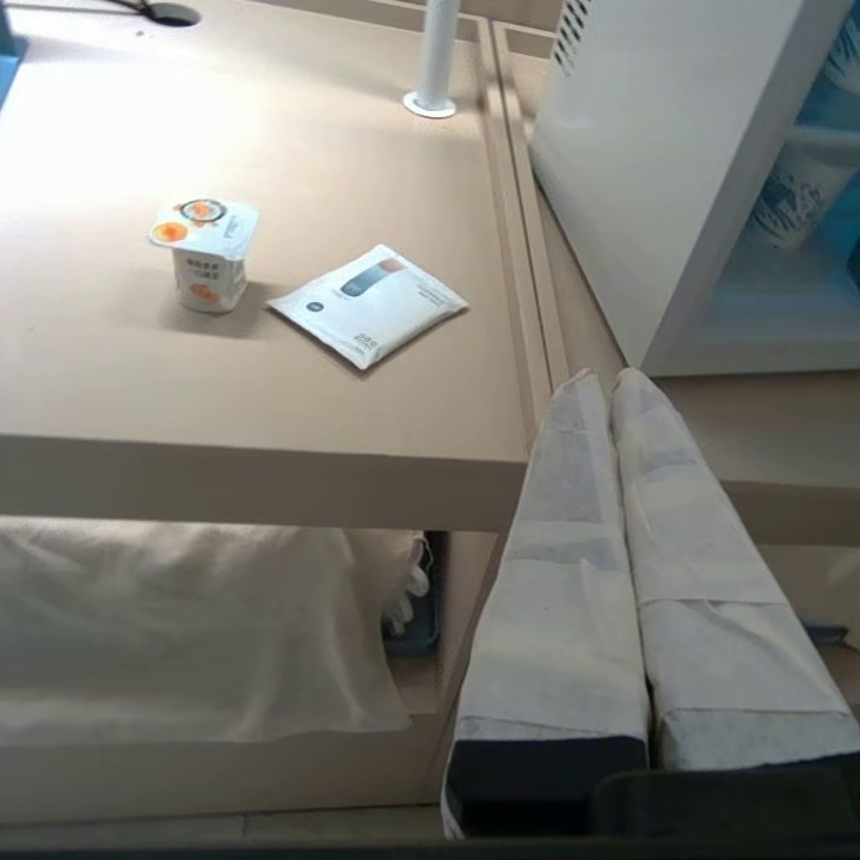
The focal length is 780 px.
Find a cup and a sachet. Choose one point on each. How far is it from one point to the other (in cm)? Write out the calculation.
Cup: pixel (206, 253), depth ≈ 52.0 cm
Sachet: pixel (369, 303), depth ≈ 60.3 cm
Gap across the image ≈ 9.4 cm
Depth gap = 60.3 - 52.0 = 8.3 cm
Total distance = sqrt(gap across the image^2 + depth gap^2) = sqrt(9.4^2 + 8.3^2) = 12.5 cm
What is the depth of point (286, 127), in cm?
75.0
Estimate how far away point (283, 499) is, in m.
0.541
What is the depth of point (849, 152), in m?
0.639
